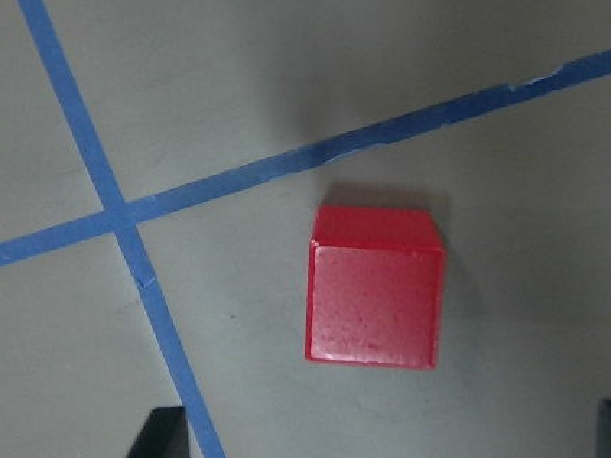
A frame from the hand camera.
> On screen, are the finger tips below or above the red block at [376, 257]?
below
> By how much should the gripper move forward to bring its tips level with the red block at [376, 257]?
~3.2 inches
